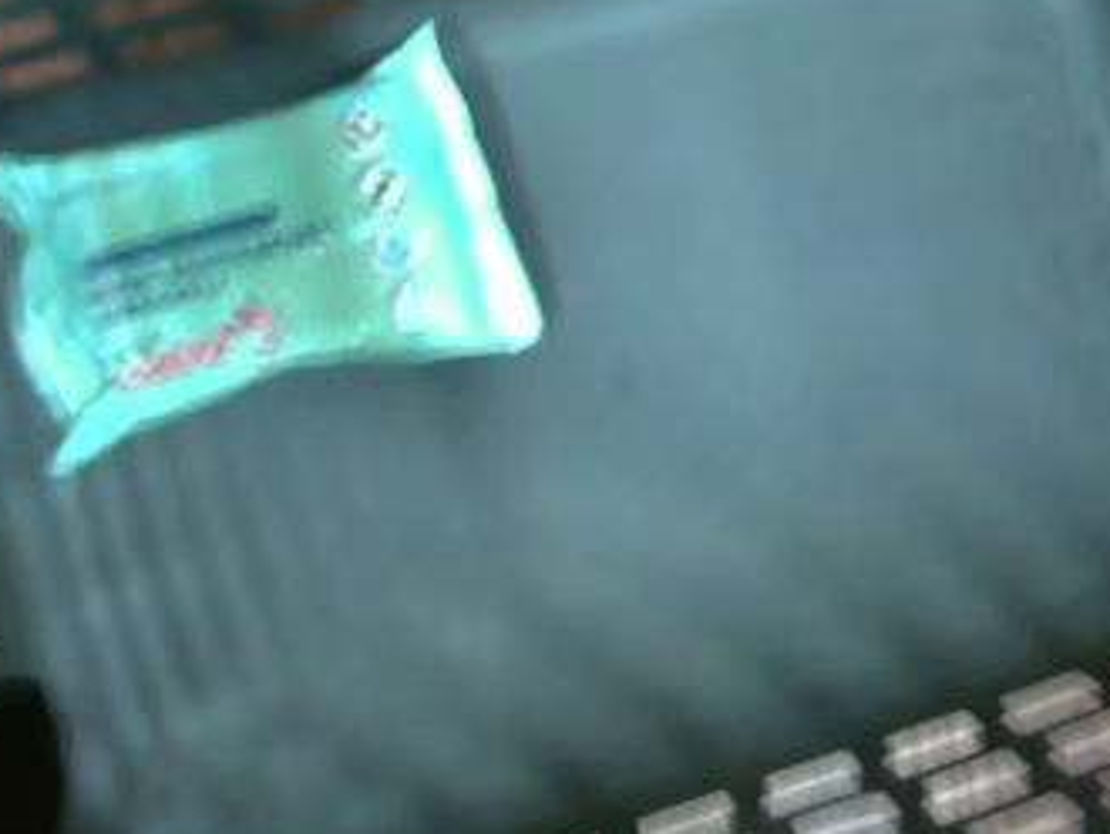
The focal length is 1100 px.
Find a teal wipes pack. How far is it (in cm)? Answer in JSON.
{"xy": [264, 247], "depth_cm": 27.3}
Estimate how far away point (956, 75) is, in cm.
33.2
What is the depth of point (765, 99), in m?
0.323
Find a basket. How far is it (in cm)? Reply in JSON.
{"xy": [1071, 85], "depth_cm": 33.7}
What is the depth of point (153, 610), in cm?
29.7
